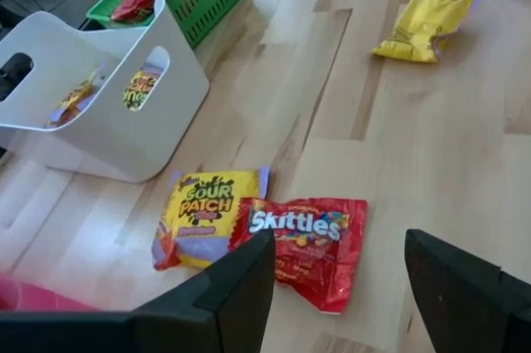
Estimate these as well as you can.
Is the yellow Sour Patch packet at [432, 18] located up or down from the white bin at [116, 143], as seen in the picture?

up

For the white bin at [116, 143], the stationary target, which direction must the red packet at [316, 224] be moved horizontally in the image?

left

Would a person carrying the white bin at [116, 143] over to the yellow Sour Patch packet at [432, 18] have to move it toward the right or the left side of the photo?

right

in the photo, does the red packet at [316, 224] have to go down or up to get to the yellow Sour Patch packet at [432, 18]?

up

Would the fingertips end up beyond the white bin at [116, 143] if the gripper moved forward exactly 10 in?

Yes.

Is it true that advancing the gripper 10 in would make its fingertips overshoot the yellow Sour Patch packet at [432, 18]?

Yes.

